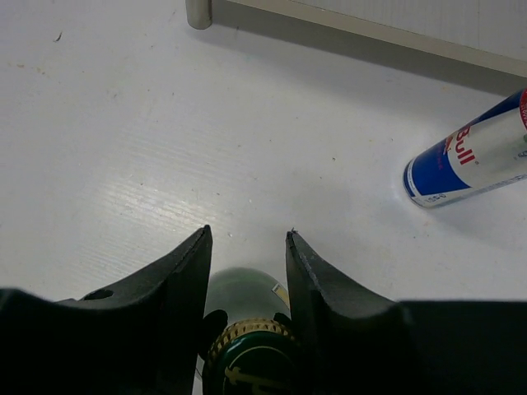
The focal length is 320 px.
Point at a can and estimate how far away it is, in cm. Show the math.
Position in the image: (482, 158)
Opposite edges: (459, 129), (496, 187)
Span in pixels = √((496 - 459)² + (187 - 129)²) = 69 px
Real span ≈ 4.8 cm
Depth = focal length × real span / span in pixels = 320 × 4.8 / 69 = 22.3 cm
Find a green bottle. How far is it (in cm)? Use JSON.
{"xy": [249, 347], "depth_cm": 8.6}
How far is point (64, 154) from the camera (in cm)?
26.8
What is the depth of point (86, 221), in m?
0.26
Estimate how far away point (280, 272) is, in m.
0.27
